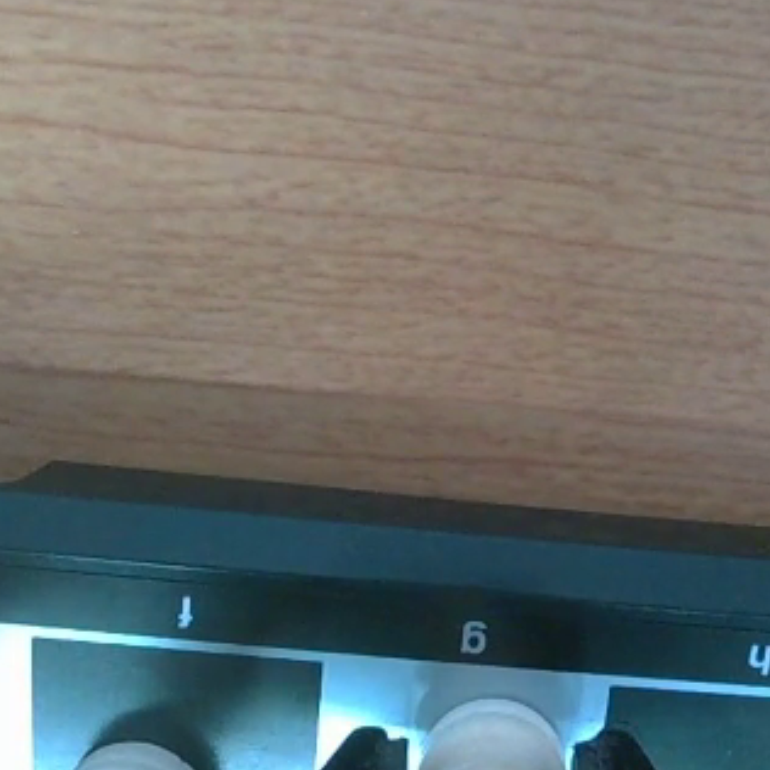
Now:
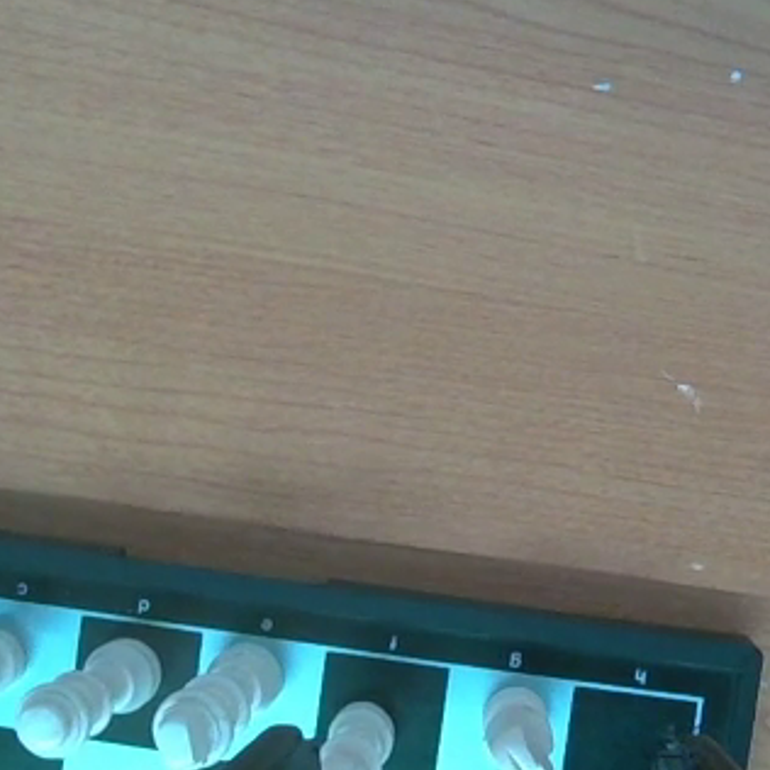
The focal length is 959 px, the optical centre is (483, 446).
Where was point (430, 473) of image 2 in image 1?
[260, 211]
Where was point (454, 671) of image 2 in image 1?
[333, 668]
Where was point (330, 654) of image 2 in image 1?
[40, 643]
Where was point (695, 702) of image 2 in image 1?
out of view
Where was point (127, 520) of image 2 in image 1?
out of view
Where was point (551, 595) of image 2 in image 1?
[550, 475]
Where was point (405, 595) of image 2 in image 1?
[217, 497]
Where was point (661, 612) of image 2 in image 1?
out of view
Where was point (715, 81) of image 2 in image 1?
out of view
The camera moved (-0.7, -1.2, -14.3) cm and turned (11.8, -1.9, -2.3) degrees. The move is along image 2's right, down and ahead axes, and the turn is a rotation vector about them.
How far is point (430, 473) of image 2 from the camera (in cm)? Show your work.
Match in image 1: (260, 211)
Lens distortion: small
With the camera's turn undone = (260, 211) rotated by (-11.8, 1.9, 2.3) degrees = (305, 406)
Shift in x = 305 − 430 = -125 px
Pixels from centre = 305 − 483 = -178 px
Depth = (focal length × move right − pixels from centre × move ahead) ÷ shift = (959 × (-0.7) − (-178) × (-14.3)) ÷ (-125) = (-671.3 − 2545.4) ÷ (-125) = -3216.7 ÷ (-125) = 25.7 cm
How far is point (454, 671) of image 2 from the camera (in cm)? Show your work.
Match in image 1: (333, 668)
Lens distortion: small
With the camera's turn undone = (333, 668) rotated by (-11.8, 1.9, 2.3) degrees = (342, 882)
Shift in y = 882 − 671 = 211 px
Pixels from centre = 882 − 446 = 436 px
Depth = (focal length × move down − pixels from centre × move ahead) ÷ shift = (959 × (-1.2) − 436 × (-14.3)) ÷ 211 = (-1150.8 − (-6234.8)) ÷ 211 = 5084 ÷ 211 = 24.1 cm
